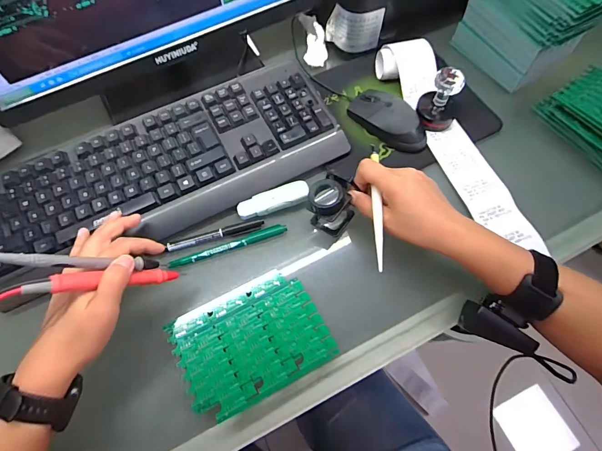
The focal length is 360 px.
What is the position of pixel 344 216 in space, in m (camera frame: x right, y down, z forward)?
(0.052, -0.011, 0.431)

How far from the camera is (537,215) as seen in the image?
1.558ft

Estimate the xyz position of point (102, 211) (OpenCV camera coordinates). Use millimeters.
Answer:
(-224, -16, 409)

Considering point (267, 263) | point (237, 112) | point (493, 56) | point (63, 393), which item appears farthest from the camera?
point (493, 56)

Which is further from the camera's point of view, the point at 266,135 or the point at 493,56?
the point at 493,56

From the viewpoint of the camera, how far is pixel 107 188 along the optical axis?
416 millimetres

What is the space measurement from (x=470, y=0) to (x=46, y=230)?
613 mm

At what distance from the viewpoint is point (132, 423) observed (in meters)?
0.36

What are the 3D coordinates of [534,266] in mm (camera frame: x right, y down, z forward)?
(213, 37, 330)

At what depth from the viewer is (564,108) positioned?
46.7cm

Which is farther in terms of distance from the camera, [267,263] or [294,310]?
[267,263]

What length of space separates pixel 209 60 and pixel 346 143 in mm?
247

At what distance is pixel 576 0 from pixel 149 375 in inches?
23.85

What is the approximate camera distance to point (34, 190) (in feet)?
1.36

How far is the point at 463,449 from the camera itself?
917 mm

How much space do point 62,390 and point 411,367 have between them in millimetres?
911

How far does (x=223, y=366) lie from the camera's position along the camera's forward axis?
347 millimetres

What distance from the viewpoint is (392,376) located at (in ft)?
3.34

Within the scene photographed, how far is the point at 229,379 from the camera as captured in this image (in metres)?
0.34

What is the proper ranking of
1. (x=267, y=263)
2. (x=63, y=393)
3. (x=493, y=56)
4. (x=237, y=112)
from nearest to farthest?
(x=63, y=393), (x=267, y=263), (x=237, y=112), (x=493, y=56)

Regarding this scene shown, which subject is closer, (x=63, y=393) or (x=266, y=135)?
(x=63, y=393)

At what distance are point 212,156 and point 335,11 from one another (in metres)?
0.27

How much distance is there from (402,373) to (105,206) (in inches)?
35.32
